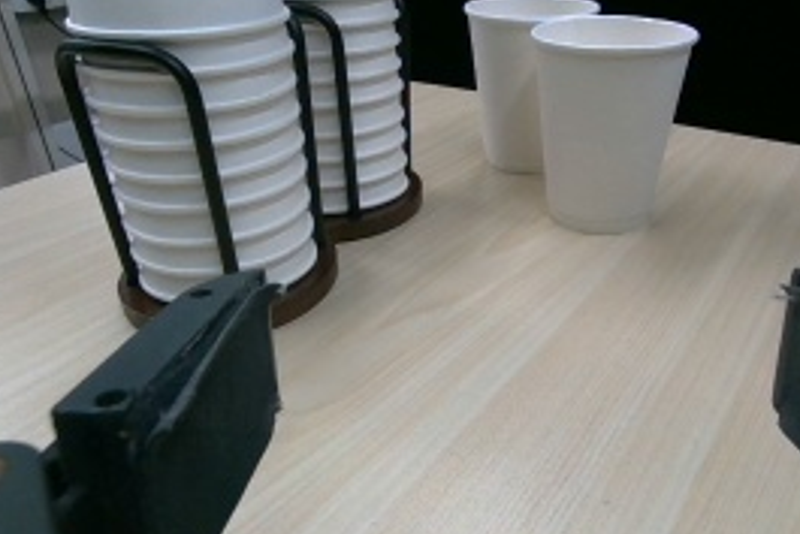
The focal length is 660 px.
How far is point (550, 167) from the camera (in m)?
0.379
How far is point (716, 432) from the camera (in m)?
0.245
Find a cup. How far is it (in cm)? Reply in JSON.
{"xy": [614, 58], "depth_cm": 32.2}
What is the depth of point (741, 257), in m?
0.358
